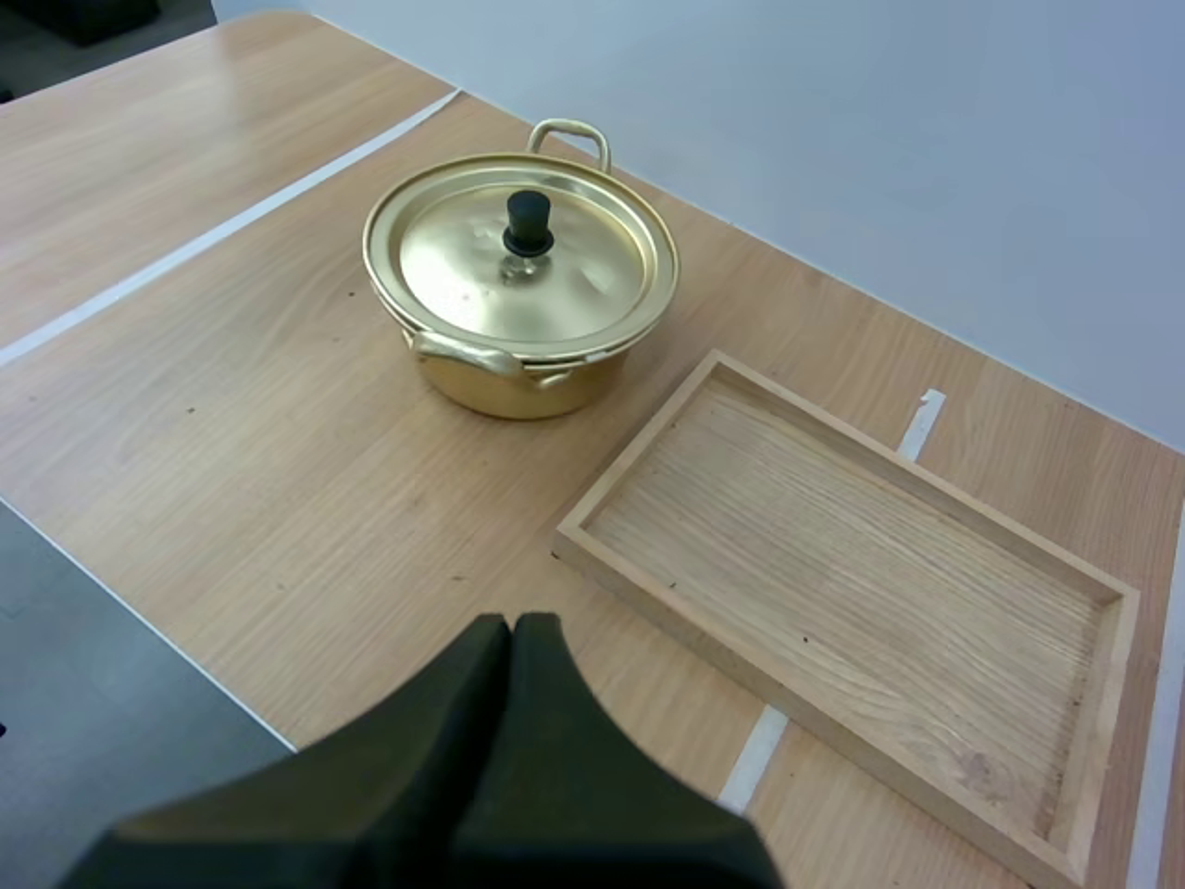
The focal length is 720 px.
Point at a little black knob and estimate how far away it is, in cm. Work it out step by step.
Pixel: (528, 221)
Opposite edges: (527, 189), (527, 258)
Size in pixels = 258 - 189 = 69 px
Actual size: about 3.4 cm
Distance from the camera = focal length * actual size / size in pixels = 720 * 3.4 / 69 = 35.5 cm
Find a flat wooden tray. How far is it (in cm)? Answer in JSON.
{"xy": [834, 558], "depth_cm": 37.5}
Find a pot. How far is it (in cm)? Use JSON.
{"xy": [521, 278], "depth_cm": 37.3}
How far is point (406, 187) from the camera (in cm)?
40.9
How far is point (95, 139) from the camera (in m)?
0.512
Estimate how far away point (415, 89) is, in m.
0.600
